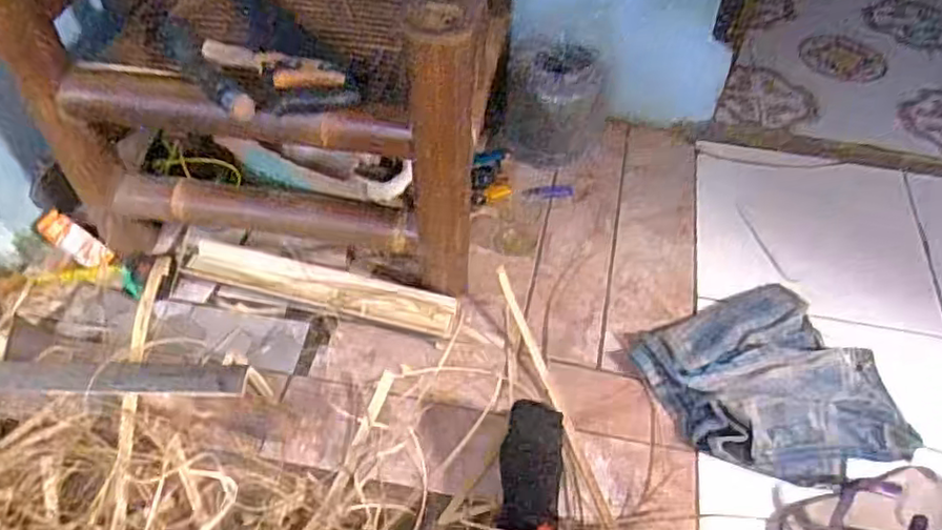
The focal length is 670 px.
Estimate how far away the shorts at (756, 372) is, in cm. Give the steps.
Edges: (720, 299), (827, 487)
True size ≈ 31.7 cm
Size in the image = sqrt((827 - 720)^2 + (487 - 299)^2) = 216 px
Depth = focal length * true size / size in the image = 670 * 31.7 / 216 = 98.3 cm
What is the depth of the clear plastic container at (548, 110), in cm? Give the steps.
Edges: (552, 40), (552, 167)
True size ≈ 23.5 cm
Size in the image = 167 - 40 = 127 px
Depth = focal length * true size / size in the image = 670 * 23.5 / 127 = 124.0 cm
